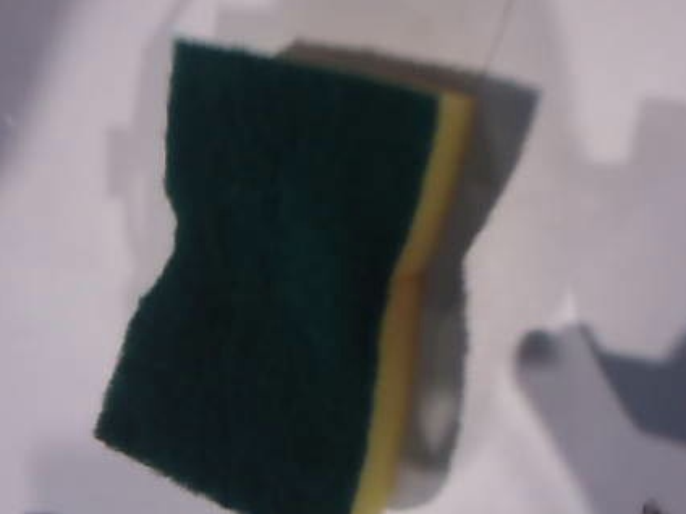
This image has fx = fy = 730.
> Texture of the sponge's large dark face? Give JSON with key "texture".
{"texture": "rough"}
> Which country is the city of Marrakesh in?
Marrakesh is in Morocco.
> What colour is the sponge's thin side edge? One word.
Yellow
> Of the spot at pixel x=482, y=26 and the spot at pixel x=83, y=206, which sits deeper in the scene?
spot at pixel x=83, y=206
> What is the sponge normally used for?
Scrubbing and washing dishes
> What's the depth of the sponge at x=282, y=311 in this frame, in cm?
16.6
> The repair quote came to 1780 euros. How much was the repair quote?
1780 euros
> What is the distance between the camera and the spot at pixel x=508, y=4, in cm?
16.6
